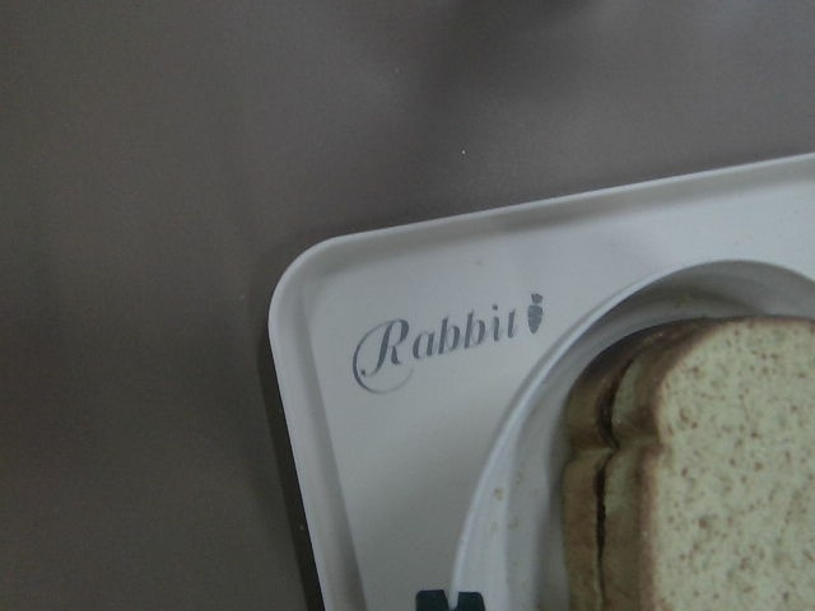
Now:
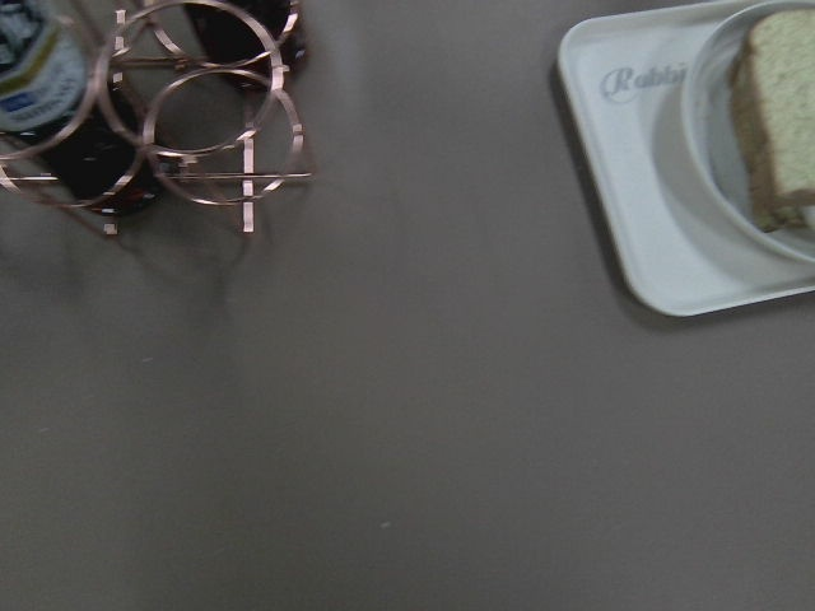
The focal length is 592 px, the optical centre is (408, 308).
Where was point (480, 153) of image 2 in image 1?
[111, 505]
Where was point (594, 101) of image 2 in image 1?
[335, 390]
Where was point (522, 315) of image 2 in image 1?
out of view
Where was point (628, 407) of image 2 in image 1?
out of view
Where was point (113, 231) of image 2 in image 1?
out of view
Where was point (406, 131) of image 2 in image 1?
out of view
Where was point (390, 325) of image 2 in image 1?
out of view
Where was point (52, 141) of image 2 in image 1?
out of view
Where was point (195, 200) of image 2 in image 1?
out of view
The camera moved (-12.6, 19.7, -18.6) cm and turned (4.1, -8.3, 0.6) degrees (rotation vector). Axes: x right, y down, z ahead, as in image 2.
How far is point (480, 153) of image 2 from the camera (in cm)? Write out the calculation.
Same point in image 1: (111, 505)
Lens distortion: small
Without the rotation = (111, 505) rotated by (-4.1, 8.3, -0.6) degrees = (208, 543)
Parallax in y = 543 - 153 = 390 px
Pixels from centre = 543 - 308 = 235 px
Depth = (focal length · move down - pixels from centre · move ahead) / parallax = (592 · 19.7 - 235 · (-18.6)) / 390 = (11662.4 - (-4371)) / 390 = 16033.4 / 390 = 41.1 cm
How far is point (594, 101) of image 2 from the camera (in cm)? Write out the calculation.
Same point in image 1: (335, 390)
Lens distortion: small
Without the rotation = (335, 390) rotated by (-4.1, 8.3, -0.6) degrees = (422, 433)
Parallax in y = 433 - 101 = 332 px
Pixels from centre = 433 - 308 = 125 px
Depth = (focal length · move down - pixels from centre · move ahead) / parallax = (592 · 19.7 - 125 · (-18.6)) / 332 = (11662.4 - (-2325)) / 332 = 13987.4 / 332 = 42.1 cm
